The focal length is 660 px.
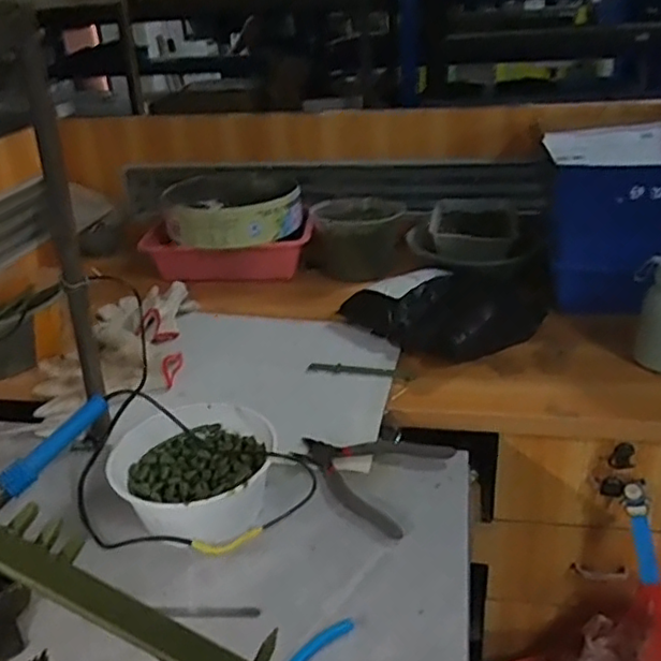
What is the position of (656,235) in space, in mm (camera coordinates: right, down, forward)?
(443, -129, 898)

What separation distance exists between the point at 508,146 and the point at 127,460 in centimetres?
89.0

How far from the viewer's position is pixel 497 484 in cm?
88.2

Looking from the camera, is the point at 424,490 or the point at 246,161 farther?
the point at 246,161

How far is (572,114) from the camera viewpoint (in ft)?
3.594

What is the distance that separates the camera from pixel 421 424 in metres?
0.827

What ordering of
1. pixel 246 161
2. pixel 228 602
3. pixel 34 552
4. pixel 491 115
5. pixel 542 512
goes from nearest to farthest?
pixel 34 552 → pixel 228 602 → pixel 542 512 → pixel 491 115 → pixel 246 161

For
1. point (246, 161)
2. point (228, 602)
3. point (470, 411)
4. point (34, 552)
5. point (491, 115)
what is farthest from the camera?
point (246, 161)

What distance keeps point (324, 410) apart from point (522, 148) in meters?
0.661

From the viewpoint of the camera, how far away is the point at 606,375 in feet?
2.805

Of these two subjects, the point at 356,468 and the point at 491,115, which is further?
the point at 491,115

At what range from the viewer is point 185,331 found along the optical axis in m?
0.997

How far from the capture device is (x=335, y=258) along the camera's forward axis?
1.217 metres

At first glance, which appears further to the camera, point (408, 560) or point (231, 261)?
point (231, 261)

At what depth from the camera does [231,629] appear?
1.851 feet

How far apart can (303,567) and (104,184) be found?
3.606 ft

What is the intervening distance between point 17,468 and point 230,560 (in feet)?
0.690

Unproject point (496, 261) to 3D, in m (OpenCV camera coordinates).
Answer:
(0.264, -0.110, 1.052)

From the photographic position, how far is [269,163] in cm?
131.8

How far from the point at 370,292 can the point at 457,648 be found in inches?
22.65

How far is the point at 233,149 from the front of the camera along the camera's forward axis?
1.325 m

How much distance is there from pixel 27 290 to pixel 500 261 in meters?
0.760

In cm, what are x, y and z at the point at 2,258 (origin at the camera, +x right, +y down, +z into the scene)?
(-55.6, -12.3, 112.2)
